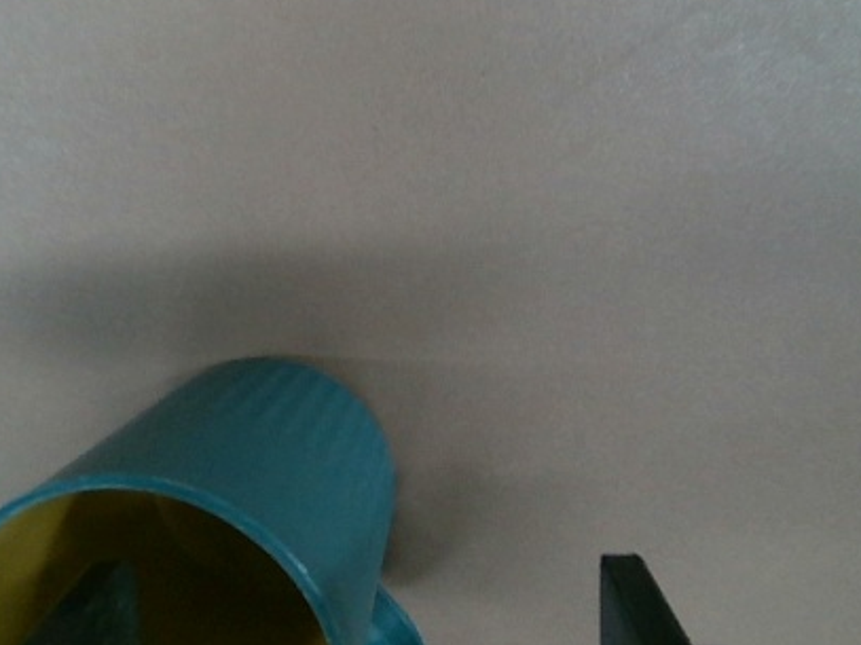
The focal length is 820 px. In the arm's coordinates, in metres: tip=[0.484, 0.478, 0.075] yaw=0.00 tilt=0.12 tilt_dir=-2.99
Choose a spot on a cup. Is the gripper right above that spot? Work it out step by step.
Cup: pixel (244, 493)
Spot straight below the gripper: (368, 574)
Error right in the image ~ -0.019 m
Error up in the image ~ 0.022 m
Image right, in the arm's axes = (cos(yaw), sin(yaw)) = (cos(0.00), sin(0.00)) = (1.000, 0.000)
Image up, in the arm's axes = (-sin(yaw), cos(yaw)) = (0.000, 1.000)
Move = error right * image right + error up * image up = -0.019 * (1.000, 0.000) + 0.022 * (0.000, 1.000) = (-0.019, 0.022) m
New position = tip + move = (0.484, 0.478) + (-0.019, 0.022) = (0.465, 0.500) m
Distance to move = sqrt((-0.019)**2 + 0.022**2) = 0.029 m
Lined up (within 0.02 m)? 0.029 >= 0.02, so no
